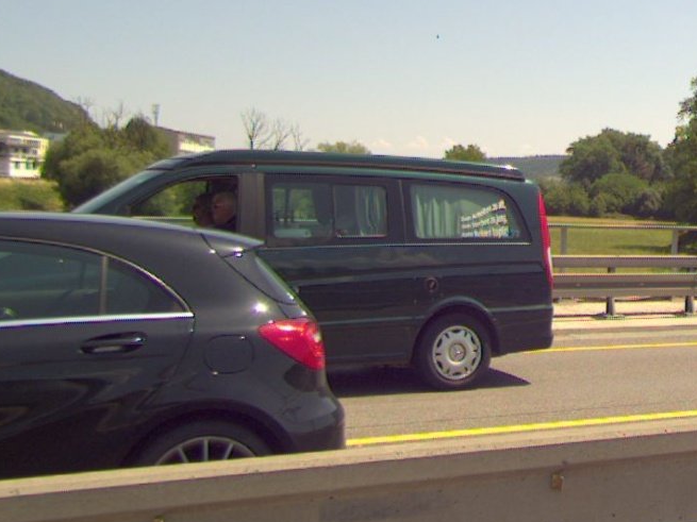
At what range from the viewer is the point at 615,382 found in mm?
8834

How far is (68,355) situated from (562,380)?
5566 millimetres

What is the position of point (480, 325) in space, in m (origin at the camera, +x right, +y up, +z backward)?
(1.13, -0.54, -8.98)

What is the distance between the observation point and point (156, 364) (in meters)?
4.53

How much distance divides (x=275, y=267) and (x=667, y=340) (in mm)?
7701

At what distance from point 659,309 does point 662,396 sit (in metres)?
5.98

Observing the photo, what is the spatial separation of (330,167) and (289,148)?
1.18 ft

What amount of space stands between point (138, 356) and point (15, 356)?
17.4 inches

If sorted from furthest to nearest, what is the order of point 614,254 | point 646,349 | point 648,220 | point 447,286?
point 648,220 → point 614,254 → point 646,349 → point 447,286

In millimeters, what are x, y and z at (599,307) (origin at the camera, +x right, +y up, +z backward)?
(3409, -634, -14064)

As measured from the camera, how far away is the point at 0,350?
171 inches

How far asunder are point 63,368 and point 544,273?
17.9 ft

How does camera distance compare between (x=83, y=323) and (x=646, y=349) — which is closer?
(x=83, y=323)

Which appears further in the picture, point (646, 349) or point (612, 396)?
point (646, 349)

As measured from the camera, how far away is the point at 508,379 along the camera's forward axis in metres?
9.12

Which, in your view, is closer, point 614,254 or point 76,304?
point 76,304

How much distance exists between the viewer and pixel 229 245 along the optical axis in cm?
484

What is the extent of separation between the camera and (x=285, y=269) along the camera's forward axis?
4.62 meters

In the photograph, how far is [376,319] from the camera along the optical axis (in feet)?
15.5

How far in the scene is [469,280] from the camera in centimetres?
894

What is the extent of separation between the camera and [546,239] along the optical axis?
9178mm

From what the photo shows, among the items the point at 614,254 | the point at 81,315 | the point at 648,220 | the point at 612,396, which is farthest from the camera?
the point at 648,220

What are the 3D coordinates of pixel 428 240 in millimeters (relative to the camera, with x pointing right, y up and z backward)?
(676, 157, -8894)
